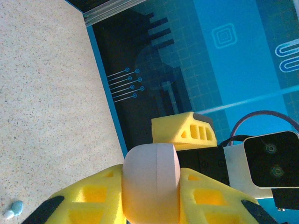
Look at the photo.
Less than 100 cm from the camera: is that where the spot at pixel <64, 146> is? Yes
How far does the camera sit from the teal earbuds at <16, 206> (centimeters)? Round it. ~28 cm
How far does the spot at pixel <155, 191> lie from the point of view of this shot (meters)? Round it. ~0.07 m
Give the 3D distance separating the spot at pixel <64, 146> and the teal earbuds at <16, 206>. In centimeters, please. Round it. ~16 cm
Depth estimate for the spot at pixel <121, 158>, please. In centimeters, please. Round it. ~68 cm
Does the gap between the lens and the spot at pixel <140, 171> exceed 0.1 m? No
